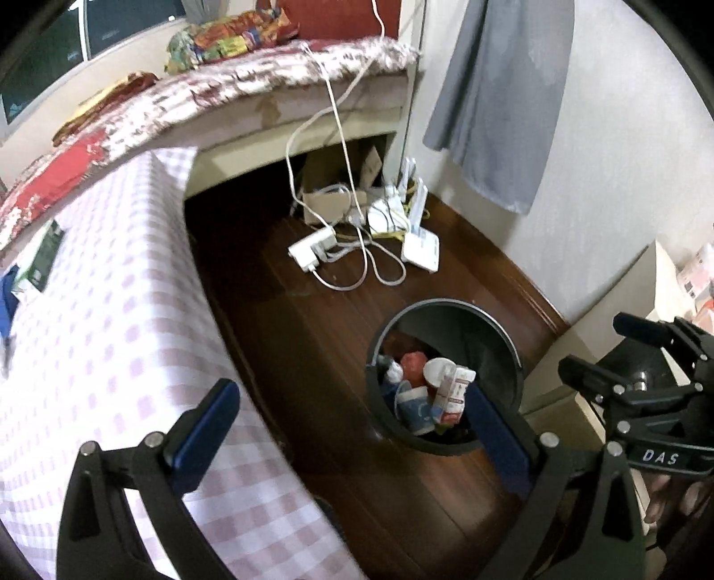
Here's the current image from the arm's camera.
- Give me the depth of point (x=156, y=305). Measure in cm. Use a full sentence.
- From where the picture was taken, point (x=156, y=305) is about 17.1 cm away.
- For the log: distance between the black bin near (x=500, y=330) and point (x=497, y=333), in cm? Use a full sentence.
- Between the black bin near (x=500, y=330) and point (x=497, y=333), the distance is 0.7 cm.
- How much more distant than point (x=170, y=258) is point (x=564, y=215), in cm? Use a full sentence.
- From the camera, point (x=564, y=215) is more distant than point (x=170, y=258) by 25.3 cm.
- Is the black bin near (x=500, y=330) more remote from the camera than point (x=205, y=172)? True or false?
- false
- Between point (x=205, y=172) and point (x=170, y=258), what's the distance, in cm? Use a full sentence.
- The actual distance between point (x=205, y=172) and point (x=170, y=258) is close to 40.8 cm.
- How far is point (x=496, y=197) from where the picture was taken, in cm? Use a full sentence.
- In this image, the depth of point (x=496, y=197) is roughly 45.4 cm.
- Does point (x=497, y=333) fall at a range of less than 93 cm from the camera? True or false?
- true
